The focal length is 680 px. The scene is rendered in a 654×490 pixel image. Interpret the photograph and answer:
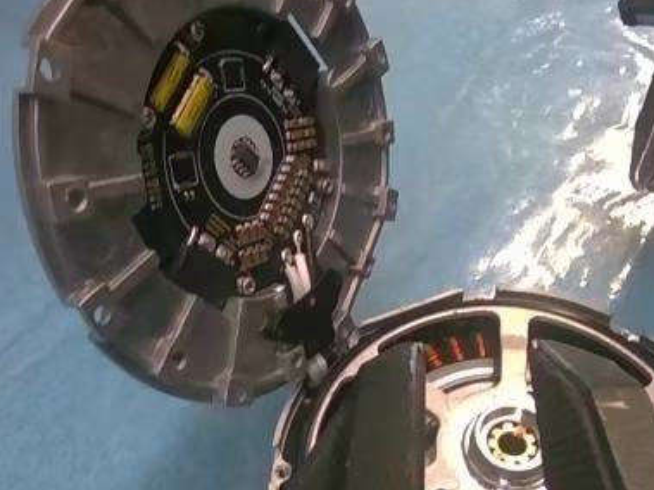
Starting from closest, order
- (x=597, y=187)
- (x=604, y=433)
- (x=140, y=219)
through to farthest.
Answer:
1. (x=604, y=433)
2. (x=140, y=219)
3. (x=597, y=187)

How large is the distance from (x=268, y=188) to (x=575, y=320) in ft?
0.249

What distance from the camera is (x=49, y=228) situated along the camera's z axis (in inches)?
3.94

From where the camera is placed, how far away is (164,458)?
175mm

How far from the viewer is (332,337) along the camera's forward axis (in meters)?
0.153

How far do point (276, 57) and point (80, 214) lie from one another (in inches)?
2.37

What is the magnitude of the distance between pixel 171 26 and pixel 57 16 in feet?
0.069

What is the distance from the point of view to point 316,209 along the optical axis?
158 mm

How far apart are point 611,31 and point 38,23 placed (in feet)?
1.064

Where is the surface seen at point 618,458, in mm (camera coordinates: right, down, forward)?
(30, 22, 66)

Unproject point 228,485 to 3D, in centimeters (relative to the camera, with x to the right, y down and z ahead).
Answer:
(-2.4, 6.0, 16.7)

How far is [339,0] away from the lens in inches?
5.97

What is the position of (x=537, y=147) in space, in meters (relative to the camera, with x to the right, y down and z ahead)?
(0.086, -0.040, 0.274)

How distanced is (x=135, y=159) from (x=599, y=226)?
174mm

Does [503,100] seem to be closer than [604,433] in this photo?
No

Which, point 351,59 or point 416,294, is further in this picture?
point 416,294

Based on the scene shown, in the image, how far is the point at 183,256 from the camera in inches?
4.90

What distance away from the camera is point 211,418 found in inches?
7.23

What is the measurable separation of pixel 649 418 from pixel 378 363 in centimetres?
3.6

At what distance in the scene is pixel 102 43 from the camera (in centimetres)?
10.7

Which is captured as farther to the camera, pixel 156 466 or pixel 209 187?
pixel 156 466

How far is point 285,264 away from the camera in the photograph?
14.8 centimetres

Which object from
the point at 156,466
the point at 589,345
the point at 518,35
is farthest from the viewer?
the point at 518,35
